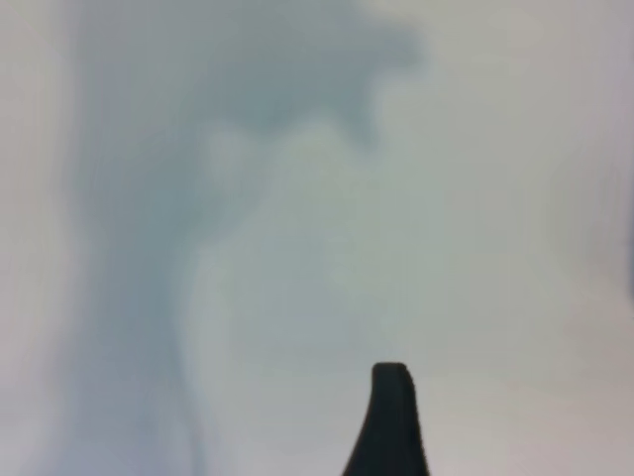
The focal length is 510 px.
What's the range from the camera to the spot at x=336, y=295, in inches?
11.6 inches
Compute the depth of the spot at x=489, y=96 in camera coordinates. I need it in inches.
11.7 inches
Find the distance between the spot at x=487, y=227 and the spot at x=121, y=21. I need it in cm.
24.0 centimetres
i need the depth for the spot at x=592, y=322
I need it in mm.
300 millimetres
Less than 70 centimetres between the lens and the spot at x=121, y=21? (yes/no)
yes
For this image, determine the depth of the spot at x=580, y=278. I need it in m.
0.298 metres
